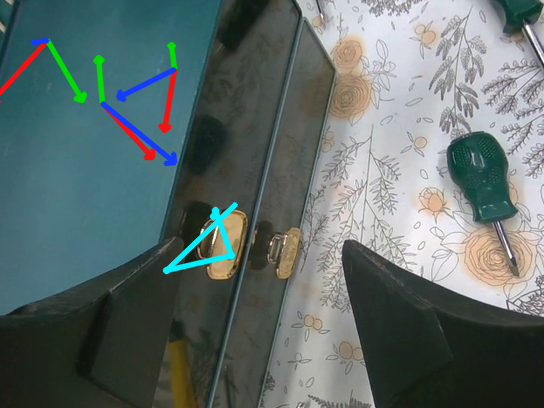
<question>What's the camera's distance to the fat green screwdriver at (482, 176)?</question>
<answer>Approximately 22 centimetres</answer>
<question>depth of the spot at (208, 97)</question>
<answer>Approximately 17 centimetres</answer>
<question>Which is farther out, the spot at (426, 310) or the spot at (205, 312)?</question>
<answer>The spot at (205, 312)</answer>
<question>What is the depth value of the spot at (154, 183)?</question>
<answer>Approximately 17 centimetres</answer>
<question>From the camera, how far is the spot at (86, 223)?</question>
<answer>Approximately 19 centimetres</answer>
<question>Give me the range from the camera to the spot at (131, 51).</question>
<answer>Approximately 20 centimetres</answer>
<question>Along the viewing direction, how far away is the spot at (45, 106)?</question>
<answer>Approximately 23 centimetres</answer>
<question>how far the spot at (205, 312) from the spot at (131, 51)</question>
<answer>Approximately 16 centimetres</answer>
